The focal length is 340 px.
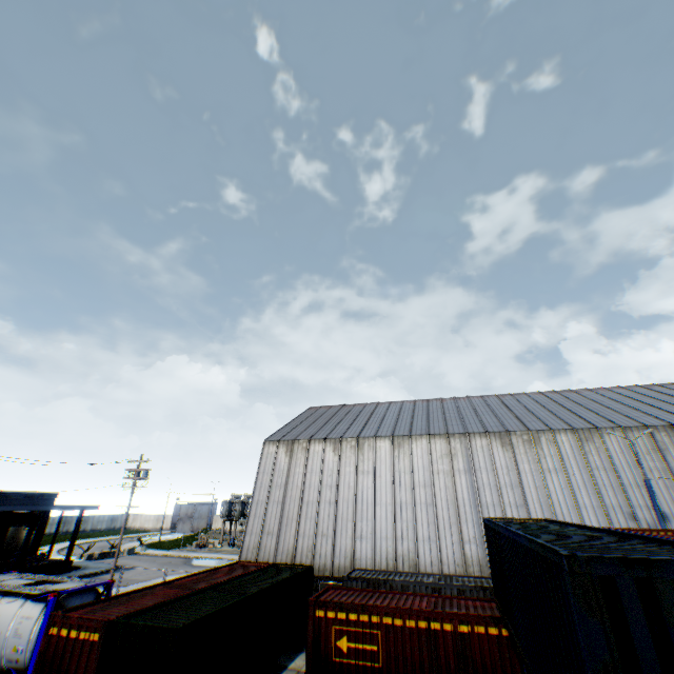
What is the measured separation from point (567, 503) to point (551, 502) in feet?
2.91

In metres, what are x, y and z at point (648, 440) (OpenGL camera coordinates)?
(20.76, -6.92, -22.48)

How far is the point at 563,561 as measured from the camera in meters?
4.23

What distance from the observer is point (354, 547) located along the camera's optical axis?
2342 cm

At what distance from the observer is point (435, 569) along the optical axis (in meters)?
21.4

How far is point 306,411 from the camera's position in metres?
40.8

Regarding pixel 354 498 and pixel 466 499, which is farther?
pixel 354 498

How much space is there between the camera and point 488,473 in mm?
23953

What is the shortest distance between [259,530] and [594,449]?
24.8 metres

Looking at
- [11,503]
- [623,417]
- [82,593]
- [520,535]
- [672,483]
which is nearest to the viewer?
[520,535]

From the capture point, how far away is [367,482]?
1018 inches

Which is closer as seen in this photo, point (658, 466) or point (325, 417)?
point (658, 466)

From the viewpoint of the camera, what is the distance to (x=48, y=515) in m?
35.5

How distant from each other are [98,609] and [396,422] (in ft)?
77.6

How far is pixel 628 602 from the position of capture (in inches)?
153

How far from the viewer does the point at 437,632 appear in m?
12.2

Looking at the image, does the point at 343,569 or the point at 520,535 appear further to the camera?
the point at 343,569

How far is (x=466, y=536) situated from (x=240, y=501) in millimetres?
42988

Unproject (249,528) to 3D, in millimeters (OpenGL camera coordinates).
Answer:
(-6841, -14871, -26219)

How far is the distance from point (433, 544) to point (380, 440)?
7993 mm

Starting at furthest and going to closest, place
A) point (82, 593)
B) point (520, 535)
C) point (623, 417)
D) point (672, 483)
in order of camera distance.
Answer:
point (623, 417), point (672, 483), point (82, 593), point (520, 535)

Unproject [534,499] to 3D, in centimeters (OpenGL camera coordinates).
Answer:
(1303, -1074, -2223)

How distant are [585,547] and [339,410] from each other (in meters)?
33.9
